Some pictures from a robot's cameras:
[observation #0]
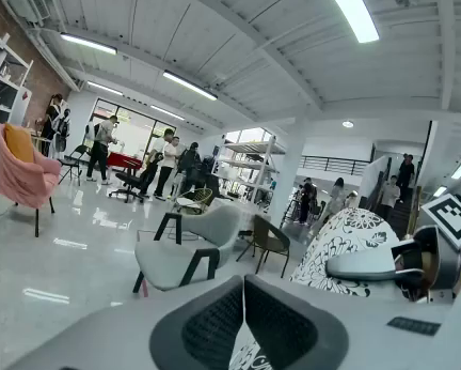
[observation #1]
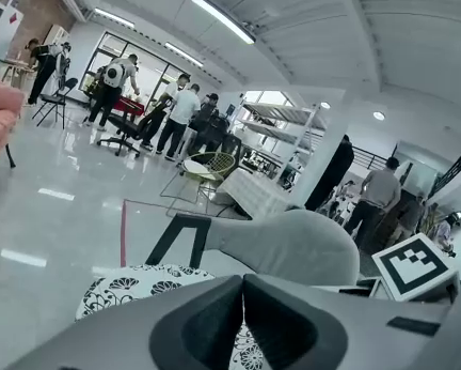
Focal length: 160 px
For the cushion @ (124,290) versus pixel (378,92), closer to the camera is the cushion @ (124,290).
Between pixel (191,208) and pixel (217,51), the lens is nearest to pixel (191,208).
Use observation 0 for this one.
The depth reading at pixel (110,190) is 3.00 m.
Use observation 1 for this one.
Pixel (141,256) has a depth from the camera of 0.90 m.
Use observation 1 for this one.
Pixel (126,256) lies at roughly 0.84 m from the camera.
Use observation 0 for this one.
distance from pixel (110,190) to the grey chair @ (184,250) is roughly 3.04 m
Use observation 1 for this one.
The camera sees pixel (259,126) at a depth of 2.85 m.
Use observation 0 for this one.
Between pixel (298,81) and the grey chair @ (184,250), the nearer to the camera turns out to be the grey chair @ (184,250).
